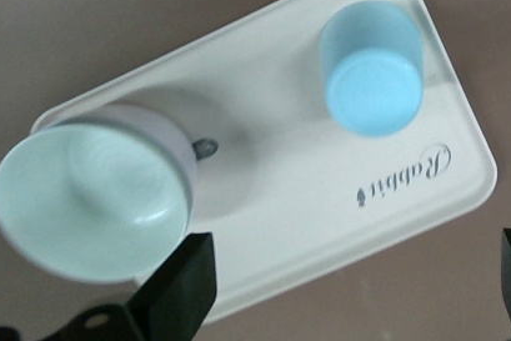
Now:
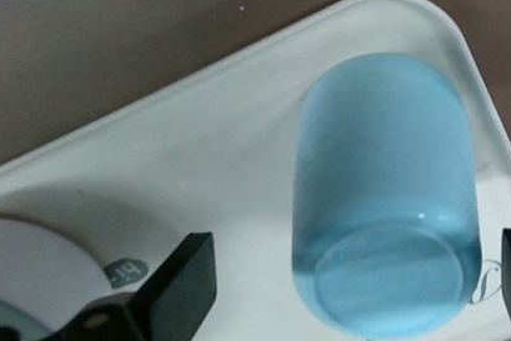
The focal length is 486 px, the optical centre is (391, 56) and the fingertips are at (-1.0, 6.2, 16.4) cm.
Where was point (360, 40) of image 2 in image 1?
out of view
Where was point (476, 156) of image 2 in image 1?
[428, 67]
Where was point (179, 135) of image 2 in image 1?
[245, 52]
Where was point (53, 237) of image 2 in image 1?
[162, 119]
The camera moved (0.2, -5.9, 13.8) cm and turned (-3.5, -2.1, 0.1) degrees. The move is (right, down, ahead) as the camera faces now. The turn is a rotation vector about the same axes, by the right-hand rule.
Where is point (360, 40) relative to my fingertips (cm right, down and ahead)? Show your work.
In image 1: out of view, so can't triangulate
Estimated depth ≈ 19.8 cm
Right of the camera = (x - centre x) · depth / focal length = (360 - 391) · 19.8 / 486 = -1.3 cm
Down from the camera = (y - centre y) · depth / focal length = (40 - 56) · 19.8 / 486 = -0.7 cm
From the fingertips = (right, down, depth) - fingertips = (-1.3, -0.7, 19.8) - (-1.0, 6.2, 16.4) = (-0.3, -6.9, 3.4) cm
Would the fingertips close on that exact spot? no
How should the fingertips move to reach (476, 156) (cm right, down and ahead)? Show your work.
In image 1: (428, 67)
Lens distortion: small
With the camera's turn undone = (428, 67) rotated by (3.5, 2.1, -0.1) degrees = (446, 37)
Disparity in y = 37 - 156 = -119 px
Pixels from centre = 37 - 56 = -19 px
Depth = (focal length · move down - pixels from centre · move ahead) / disparity = (486 · (-5.9) - (-19) · 13.8) / (-119) = (-2867.4 - (-262.2)) / (-119) = -2605.2 / (-119) = 21.9 cm
Right of the camera = (x - centre x) · depth / focal length = (476 - 391) · 21.9 / 486 = 3.8 cm
Down from the camera = (y - centre y) · depth / focal length = (156 - 56) · 21.9 / 486 = 4.5 cm
From the fingertips = (right, down, depth) - fingertips = (3.8, 4.5, 21.9) - (-1.0, 6.2, 16.4) = (4.8, -1.7, 5.5) cm
Would the fingertips close on that exact spot? no
